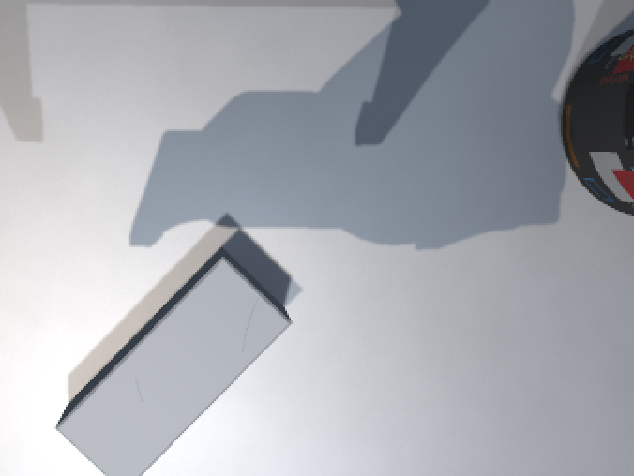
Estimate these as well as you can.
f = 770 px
Seen from the camera, the block seen at x=173, y=370 lies at a depth of 24.7 cm.
Seen from the camera, the surface at x=631, y=102 lies at a depth of 23.5 cm.
Seen from the camera, the surface at x=51, y=368 lies at a depth of 26.6 cm.
Seen from the camera, the surface at x=143, y=227 lies at a depth of 26.5 cm.
Seen from the camera, the surface at x=34, y=81 lies at a depth of 25.4 cm.
